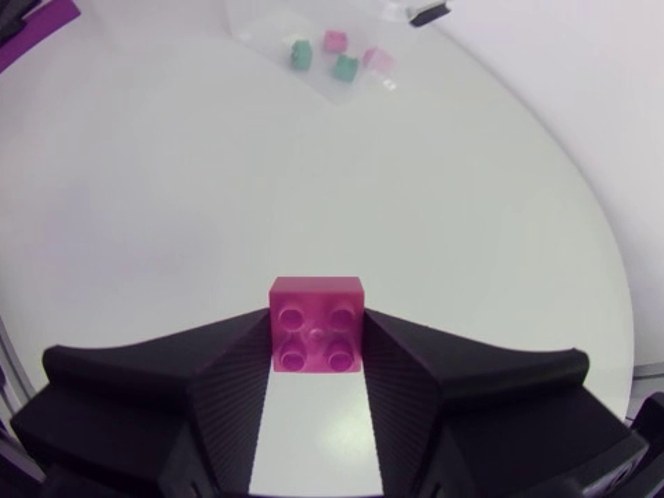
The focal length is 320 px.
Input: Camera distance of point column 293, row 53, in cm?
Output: It's 35.6 centimeters away.
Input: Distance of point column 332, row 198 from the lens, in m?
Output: Roughly 0.336 meters from the viewpoint.
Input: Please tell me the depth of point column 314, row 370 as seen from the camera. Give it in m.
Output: It's roughly 0.100 meters from the lens.
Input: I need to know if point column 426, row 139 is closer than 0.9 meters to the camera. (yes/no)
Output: yes
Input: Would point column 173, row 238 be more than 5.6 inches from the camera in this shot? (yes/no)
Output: yes
